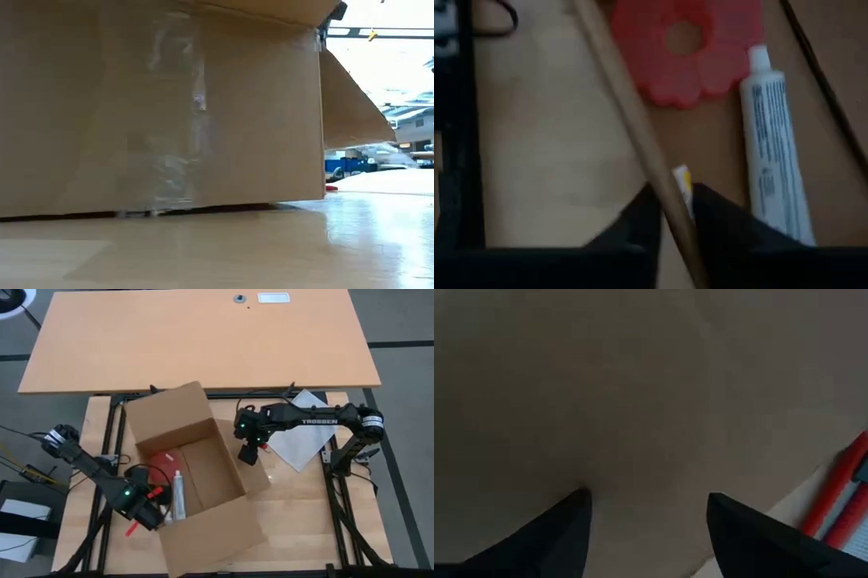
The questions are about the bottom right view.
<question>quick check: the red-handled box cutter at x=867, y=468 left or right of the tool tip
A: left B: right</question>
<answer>B</answer>
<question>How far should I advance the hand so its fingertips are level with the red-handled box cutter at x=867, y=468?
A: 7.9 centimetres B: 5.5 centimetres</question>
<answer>A</answer>
